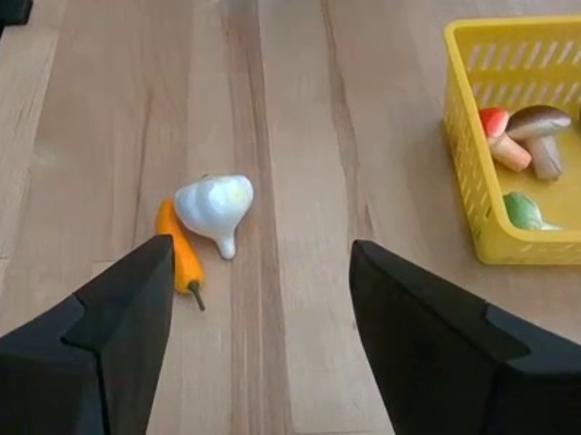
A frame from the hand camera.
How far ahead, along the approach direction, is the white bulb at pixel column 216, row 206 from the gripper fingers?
10.1 centimetres.

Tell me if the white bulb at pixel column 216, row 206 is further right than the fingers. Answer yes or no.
No.

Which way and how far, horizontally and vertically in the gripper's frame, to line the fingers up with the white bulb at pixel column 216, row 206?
1.4 centimetres left, 3.3 centimetres down.

